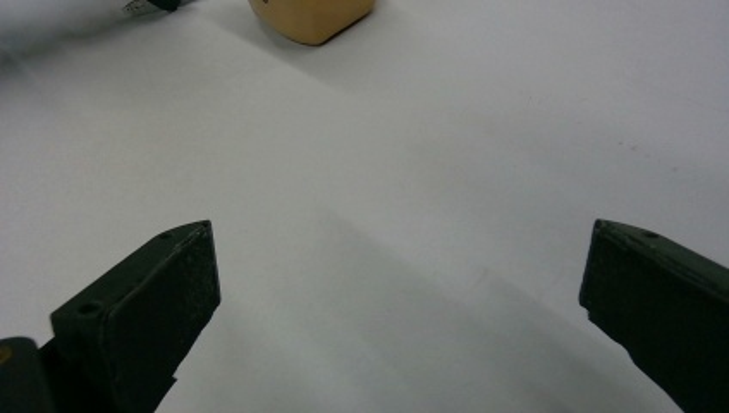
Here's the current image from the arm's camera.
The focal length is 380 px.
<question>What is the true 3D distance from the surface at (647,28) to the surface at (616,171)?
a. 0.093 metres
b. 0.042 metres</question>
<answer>a</answer>
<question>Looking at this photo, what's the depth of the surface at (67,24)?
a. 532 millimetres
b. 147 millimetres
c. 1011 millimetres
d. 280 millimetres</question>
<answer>d</answer>
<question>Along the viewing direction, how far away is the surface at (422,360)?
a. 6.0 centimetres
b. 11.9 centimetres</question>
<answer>b</answer>
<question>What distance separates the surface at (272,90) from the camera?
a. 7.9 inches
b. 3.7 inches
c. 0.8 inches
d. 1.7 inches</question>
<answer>a</answer>
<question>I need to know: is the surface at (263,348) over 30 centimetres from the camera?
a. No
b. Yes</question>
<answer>a</answer>
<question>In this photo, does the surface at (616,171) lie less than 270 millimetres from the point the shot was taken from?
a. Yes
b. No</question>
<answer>a</answer>
